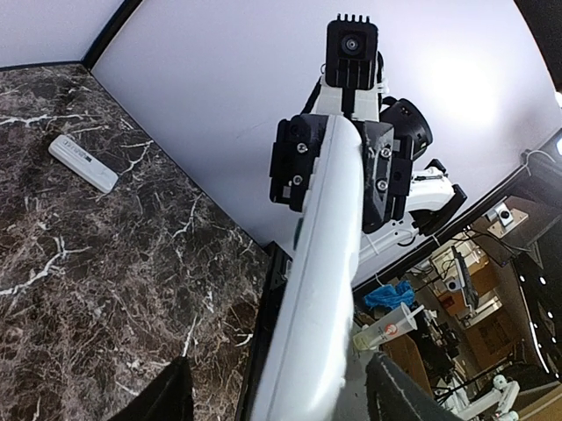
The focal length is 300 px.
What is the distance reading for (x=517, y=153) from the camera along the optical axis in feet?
2.066

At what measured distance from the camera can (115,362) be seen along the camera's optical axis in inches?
11.60

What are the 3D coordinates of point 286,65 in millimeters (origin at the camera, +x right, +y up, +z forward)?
(30, 333, 632)

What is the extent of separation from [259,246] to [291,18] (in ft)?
1.912

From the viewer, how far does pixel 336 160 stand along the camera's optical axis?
0.113 metres

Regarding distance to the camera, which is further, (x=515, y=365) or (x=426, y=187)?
(x=515, y=365)

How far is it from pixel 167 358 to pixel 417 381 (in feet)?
6.788

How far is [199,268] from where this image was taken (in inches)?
20.74

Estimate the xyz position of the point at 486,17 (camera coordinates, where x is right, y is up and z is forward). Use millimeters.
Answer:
(520, 476, 500)

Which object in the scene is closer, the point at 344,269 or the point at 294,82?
the point at 344,269

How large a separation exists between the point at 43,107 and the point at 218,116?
402 millimetres

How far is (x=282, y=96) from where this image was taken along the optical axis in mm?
662

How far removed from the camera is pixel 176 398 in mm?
76

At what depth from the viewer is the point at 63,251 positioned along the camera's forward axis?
32.7 centimetres

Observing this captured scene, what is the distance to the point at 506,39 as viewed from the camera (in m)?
0.512

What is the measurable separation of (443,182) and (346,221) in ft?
1.432

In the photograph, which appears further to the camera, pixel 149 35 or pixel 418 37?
pixel 149 35

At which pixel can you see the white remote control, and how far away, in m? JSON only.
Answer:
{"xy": [320, 263], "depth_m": 0.081}
